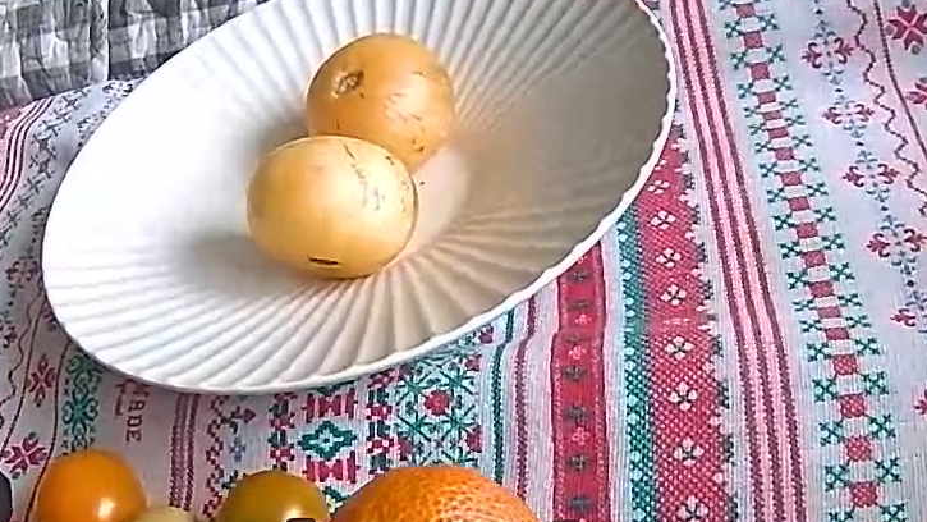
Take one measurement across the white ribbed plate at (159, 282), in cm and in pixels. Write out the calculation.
Physical size ~ 20.4 cm
Edges: (51, 305), (662, 40)
Size in the image = sqrt((662 - 51)**2 + (305 - 40)**2) = 666 px
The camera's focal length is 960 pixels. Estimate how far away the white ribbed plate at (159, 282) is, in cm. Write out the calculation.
Depth = focal length * physical size / size in the image = 960 * 20.4 / 666 = 29.4 cm
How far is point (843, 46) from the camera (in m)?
0.30
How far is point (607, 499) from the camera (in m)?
0.22
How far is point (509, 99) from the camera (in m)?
0.32
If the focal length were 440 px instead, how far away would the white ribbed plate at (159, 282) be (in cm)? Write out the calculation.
Depth = focal length * physical size / size in the image = 440 * 20.4 / 666 = 13.5 cm
